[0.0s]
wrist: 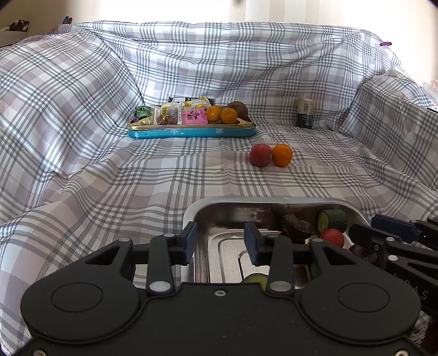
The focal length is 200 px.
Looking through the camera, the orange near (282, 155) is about 13.5 inches away.
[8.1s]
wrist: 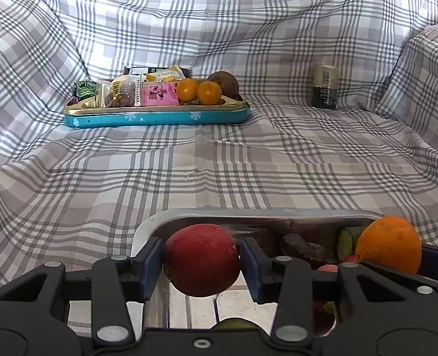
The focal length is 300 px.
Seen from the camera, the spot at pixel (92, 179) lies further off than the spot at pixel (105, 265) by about 8.2 inches.
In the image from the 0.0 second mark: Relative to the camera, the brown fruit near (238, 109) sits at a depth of 18.6 inches.
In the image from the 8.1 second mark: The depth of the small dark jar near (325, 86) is 22.9 inches.
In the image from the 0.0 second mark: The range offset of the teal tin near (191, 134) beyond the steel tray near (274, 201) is 7.5 inches.
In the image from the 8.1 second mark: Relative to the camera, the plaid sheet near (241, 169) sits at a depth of 13.7 inches.
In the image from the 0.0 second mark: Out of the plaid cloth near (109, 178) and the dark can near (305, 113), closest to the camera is the plaid cloth.
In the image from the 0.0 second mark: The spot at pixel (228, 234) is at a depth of 9.2 inches.
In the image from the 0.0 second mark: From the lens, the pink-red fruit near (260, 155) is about 13.2 inches away.
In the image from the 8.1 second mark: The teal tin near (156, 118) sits 17.3 inches from the camera.
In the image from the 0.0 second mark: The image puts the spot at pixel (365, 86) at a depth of 18.6 inches.
